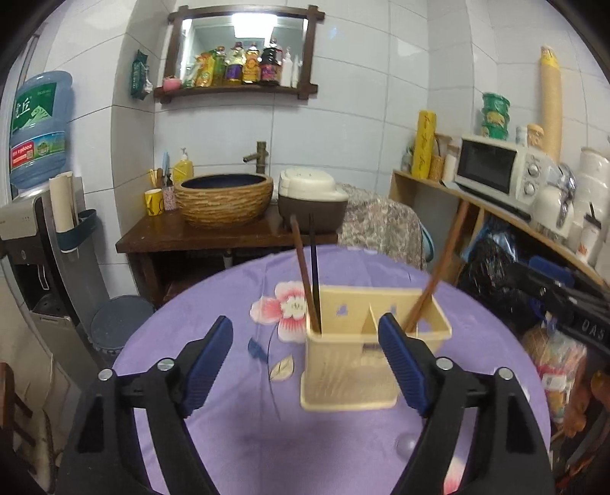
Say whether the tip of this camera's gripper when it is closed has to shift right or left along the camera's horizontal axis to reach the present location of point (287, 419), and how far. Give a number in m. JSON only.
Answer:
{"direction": "left", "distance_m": 0.023}

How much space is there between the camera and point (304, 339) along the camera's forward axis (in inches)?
14.46

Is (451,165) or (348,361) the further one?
(451,165)

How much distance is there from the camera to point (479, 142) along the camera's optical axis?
0.703m

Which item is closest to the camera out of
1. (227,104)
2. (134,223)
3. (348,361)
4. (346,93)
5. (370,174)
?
(348,361)

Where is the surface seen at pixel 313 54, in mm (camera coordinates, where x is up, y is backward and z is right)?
(967, -813, 37)

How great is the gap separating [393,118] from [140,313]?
151.1 centimetres

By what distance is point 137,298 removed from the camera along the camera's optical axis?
0.743 metres

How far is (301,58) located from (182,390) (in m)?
1.250

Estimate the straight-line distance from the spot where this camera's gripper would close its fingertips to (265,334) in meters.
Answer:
0.263

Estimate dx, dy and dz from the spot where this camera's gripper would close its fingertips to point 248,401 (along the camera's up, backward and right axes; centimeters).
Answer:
(-15.6, -12.5, -7.5)

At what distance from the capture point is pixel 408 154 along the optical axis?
1129 mm

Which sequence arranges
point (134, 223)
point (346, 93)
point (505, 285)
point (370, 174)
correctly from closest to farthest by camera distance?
point (505, 285), point (134, 223), point (346, 93), point (370, 174)

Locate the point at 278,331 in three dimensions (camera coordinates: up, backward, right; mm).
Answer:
(-127, -378, -46)

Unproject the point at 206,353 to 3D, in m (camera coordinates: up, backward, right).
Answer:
(-0.039, -0.081, -0.039)

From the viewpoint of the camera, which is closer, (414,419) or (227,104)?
(414,419)

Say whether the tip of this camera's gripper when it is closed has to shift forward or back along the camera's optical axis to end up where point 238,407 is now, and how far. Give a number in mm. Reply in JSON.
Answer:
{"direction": "forward", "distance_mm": 114}

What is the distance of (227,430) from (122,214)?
82.1 cm

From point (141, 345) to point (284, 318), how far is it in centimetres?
26.2

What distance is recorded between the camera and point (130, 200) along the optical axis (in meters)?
0.713

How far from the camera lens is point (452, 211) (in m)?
1.012

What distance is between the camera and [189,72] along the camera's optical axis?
69.3 cm

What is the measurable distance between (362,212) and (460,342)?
0.590 metres

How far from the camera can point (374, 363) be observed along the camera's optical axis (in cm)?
20.0

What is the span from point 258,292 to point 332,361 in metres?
0.290

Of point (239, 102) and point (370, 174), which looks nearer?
point (239, 102)

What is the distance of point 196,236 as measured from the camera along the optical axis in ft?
2.304
